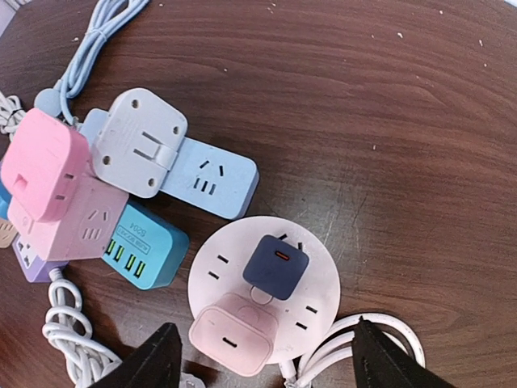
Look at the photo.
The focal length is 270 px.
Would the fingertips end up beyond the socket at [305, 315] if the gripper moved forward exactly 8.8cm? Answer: yes
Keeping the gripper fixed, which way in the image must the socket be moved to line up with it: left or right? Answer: left
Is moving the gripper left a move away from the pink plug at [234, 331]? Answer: no
